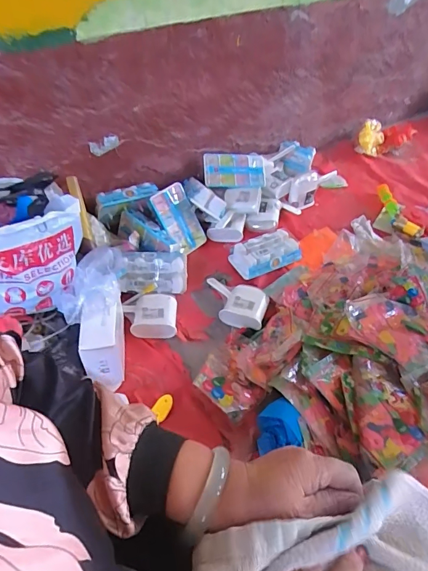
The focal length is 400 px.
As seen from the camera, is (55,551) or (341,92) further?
(341,92)

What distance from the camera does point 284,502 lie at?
286 millimetres

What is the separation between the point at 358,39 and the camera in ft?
4.227

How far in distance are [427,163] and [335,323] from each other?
1.064m

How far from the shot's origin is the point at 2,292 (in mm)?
772

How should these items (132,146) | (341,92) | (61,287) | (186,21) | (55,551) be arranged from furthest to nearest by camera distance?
(341,92), (132,146), (186,21), (61,287), (55,551)

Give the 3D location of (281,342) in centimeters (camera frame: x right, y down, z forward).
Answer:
(15.2, 12.9, 90.1)

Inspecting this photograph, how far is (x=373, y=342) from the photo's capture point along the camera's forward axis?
877 millimetres

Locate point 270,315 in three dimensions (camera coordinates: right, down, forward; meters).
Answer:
(0.142, 0.077, 1.017)

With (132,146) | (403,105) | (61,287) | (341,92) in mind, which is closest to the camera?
(61,287)

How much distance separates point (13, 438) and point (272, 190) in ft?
3.767

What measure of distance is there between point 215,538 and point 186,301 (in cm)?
79.2

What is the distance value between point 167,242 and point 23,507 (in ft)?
3.022

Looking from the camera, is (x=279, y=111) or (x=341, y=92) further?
(x=341, y=92)

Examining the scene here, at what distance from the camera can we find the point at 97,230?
3.600 feet

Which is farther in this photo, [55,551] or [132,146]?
[132,146]

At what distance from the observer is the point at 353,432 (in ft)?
2.484

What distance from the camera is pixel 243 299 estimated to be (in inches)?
39.54

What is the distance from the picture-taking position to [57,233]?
787 mm

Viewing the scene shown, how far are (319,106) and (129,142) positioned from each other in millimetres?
663

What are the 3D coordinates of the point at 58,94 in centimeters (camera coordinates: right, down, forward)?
(-35.5, -43.5, 94.0)

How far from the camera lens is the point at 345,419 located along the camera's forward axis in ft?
2.559

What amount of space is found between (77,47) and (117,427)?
0.885 m
